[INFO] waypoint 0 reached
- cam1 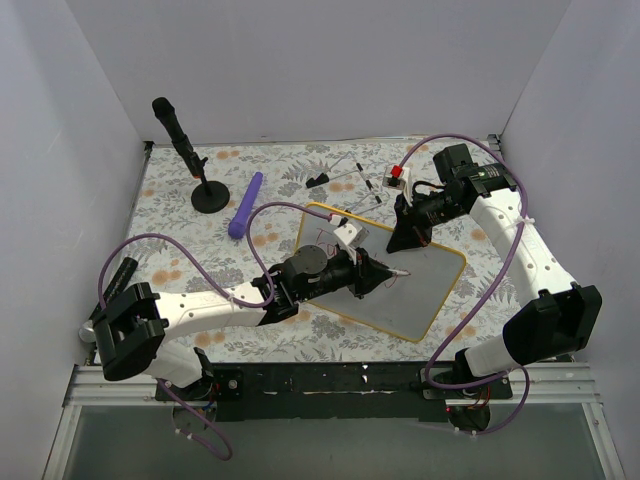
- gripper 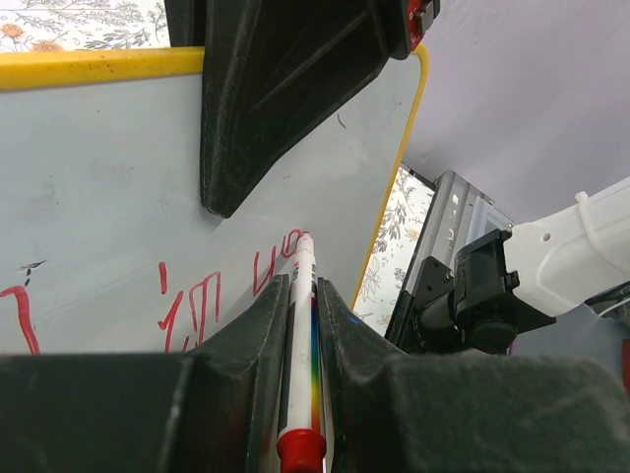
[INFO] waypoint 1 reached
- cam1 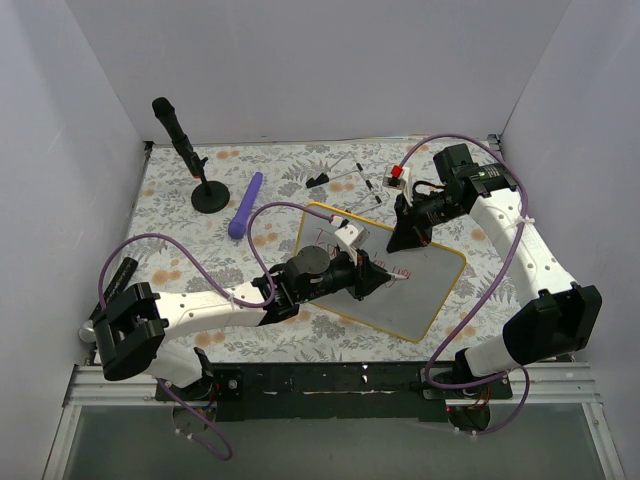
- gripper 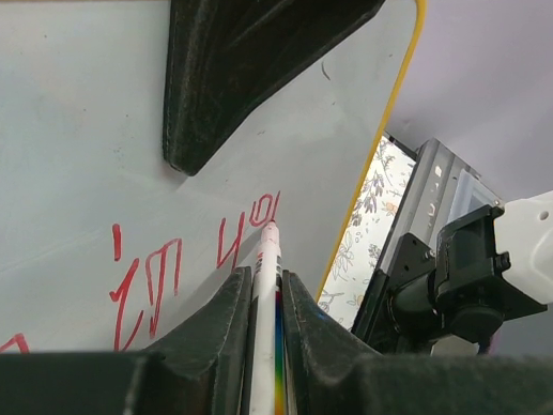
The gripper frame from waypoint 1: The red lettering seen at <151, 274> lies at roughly 0.149 m from the camera.
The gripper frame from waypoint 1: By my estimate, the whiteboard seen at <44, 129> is 0.093 m from the camera.
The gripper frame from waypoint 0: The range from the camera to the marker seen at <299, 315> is 0.118 m.
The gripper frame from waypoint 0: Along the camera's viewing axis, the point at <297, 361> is 0.098 m out.
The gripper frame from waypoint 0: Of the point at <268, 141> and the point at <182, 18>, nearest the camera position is the point at <182, 18>.
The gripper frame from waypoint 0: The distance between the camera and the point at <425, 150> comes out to 0.606 m.
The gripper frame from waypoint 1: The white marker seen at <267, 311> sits 0.116 m from the camera.
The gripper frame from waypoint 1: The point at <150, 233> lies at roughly 0.138 m from the camera.
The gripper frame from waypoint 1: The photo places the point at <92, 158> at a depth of 0.106 m.
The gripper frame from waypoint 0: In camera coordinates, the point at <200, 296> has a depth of 0.158 m.
